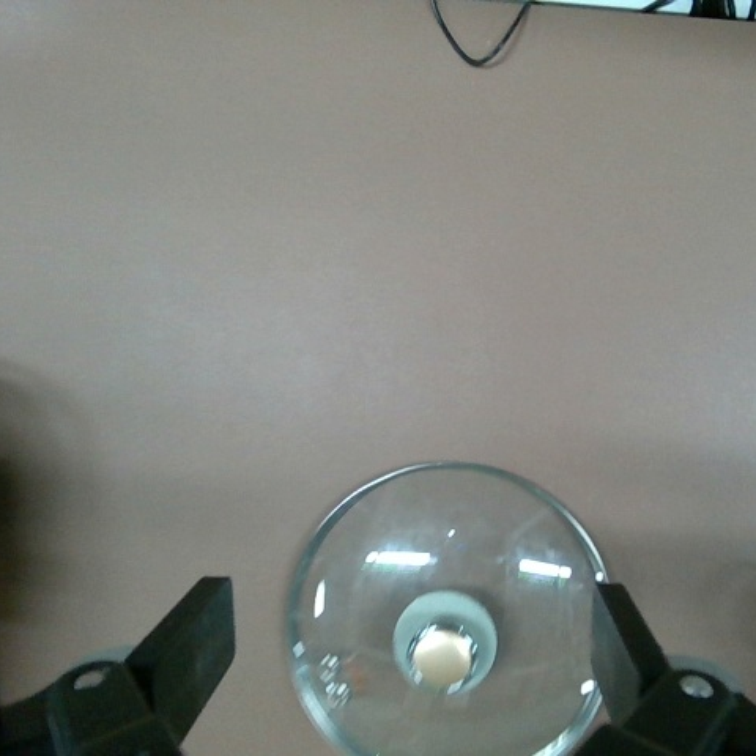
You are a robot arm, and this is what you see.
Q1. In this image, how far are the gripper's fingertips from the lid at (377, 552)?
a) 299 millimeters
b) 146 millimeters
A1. a) 299 millimeters

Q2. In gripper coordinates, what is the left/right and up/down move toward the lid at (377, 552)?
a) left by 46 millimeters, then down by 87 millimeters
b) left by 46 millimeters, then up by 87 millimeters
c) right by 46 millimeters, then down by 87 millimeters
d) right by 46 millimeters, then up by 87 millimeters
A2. a) left by 46 millimeters, then down by 87 millimeters

